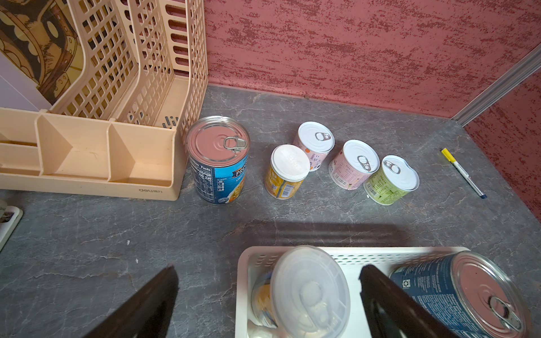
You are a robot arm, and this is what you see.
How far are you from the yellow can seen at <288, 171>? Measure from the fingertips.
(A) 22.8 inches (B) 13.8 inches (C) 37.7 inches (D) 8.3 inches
D
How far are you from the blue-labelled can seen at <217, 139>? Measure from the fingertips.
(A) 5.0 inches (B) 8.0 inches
B
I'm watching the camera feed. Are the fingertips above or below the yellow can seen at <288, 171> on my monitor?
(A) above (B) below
B
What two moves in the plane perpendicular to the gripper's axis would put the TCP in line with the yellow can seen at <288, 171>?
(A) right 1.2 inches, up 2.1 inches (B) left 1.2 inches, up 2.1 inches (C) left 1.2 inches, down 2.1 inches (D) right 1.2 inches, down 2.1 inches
D
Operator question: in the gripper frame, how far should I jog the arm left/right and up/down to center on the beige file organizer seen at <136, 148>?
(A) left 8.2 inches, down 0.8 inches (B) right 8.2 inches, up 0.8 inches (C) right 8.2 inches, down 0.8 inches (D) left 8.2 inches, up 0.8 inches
A
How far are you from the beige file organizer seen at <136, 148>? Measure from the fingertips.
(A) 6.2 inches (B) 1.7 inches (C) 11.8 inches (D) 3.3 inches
C
